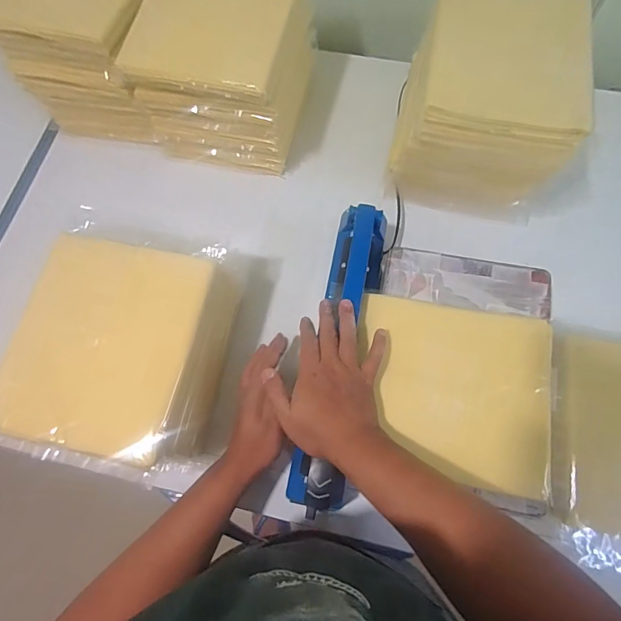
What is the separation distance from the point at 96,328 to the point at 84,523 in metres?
1.661

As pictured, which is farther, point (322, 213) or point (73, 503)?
point (73, 503)

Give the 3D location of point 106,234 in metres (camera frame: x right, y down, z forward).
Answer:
(-0.254, -0.094, 0.501)

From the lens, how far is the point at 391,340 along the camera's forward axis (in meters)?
0.488

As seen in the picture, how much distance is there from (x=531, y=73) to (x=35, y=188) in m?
0.761

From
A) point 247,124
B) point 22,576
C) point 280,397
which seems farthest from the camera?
point 22,576

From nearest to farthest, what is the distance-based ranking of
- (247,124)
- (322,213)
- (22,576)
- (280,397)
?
1. (280,397)
2. (247,124)
3. (322,213)
4. (22,576)

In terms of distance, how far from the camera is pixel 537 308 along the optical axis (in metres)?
0.510

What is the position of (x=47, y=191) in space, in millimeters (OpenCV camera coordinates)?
(-447, -202, 684)

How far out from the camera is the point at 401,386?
467 mm

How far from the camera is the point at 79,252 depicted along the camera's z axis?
1.537 ft

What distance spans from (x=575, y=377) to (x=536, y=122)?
0.328 meters

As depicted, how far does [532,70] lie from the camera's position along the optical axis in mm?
499

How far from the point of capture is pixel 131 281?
48.4 centimetres

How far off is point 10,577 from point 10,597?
2.55 inches

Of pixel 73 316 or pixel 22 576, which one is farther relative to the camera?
pixel 22 576

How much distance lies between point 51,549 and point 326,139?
1.883 metres

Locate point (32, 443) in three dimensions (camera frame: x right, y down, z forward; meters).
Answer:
(-0.296, 0.141, 0.423)

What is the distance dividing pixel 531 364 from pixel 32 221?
30.89 inches

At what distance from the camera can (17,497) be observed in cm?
154.7

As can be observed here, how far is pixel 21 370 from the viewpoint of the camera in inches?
17.52

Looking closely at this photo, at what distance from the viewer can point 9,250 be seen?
0.657m
